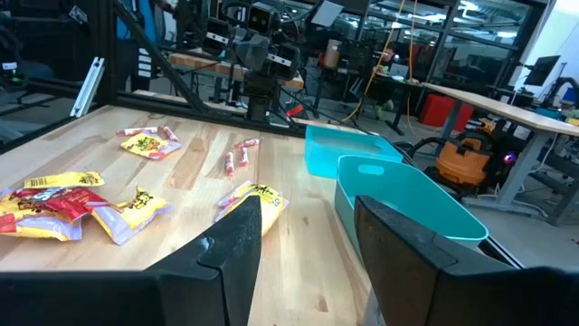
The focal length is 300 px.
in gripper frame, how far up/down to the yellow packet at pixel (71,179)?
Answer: 9.7 cm down
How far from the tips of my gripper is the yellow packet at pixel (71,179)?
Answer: Roughly 39.1 cm
